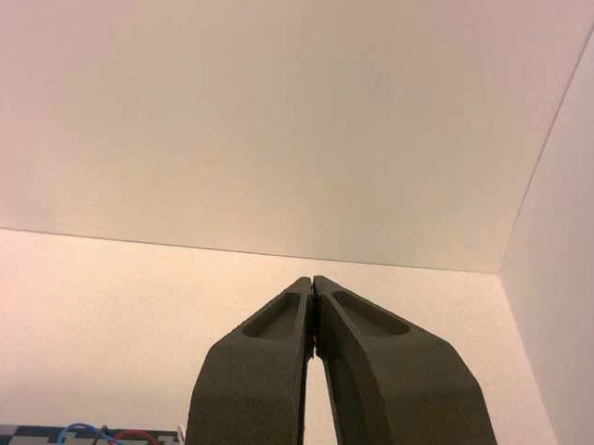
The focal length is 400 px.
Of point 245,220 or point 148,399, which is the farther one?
point 245,220

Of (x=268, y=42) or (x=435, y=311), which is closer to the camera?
(x=268, y=42)

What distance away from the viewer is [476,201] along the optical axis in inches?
25.34

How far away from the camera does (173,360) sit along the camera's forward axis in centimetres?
56.4

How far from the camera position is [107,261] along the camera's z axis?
72.4 cm

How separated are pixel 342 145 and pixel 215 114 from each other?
0.201 meters

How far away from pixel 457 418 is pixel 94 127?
70.4 cm

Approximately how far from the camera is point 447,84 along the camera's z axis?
1.795ft

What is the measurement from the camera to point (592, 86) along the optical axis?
1.592 feet

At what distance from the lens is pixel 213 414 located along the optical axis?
0.226 feet

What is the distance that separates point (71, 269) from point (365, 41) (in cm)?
62.7

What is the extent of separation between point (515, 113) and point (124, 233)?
0.699m

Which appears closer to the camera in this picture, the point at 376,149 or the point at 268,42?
the point at 268,42

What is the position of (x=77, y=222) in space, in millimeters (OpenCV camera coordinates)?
(-430, -1, 762)

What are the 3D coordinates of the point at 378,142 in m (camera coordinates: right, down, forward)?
(0.124, -0.123, 0.605)

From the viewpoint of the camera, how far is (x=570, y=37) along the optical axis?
501 millimetres

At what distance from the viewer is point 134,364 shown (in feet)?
1.821

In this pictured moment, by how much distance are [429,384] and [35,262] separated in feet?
2.713

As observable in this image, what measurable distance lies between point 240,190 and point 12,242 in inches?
19.00

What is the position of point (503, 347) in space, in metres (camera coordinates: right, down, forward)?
(0.309, 0.187, 0.594)

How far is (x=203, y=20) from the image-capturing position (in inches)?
20.97

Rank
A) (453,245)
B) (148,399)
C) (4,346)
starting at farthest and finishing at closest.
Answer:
(453,245) > (4,346) > (148,399)

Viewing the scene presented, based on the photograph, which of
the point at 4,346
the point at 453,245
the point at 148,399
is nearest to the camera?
the point at 148,399
